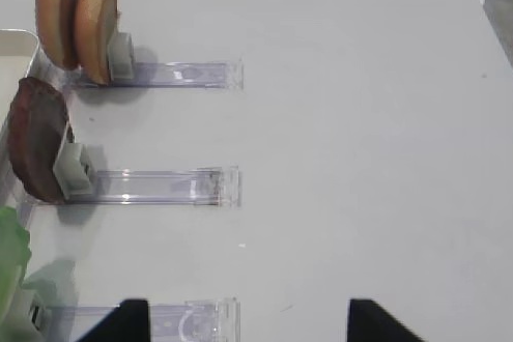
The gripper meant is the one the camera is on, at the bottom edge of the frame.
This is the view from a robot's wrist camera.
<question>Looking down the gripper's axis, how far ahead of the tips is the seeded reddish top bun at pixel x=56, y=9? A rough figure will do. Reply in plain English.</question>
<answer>It's 34 cm.</answer>
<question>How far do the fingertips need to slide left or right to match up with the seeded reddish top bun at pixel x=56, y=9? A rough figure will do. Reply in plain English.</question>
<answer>My estimate is 15 cm left.</answer>
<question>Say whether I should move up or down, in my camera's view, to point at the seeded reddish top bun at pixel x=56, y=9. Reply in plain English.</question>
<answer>Move up in the image.</answer>
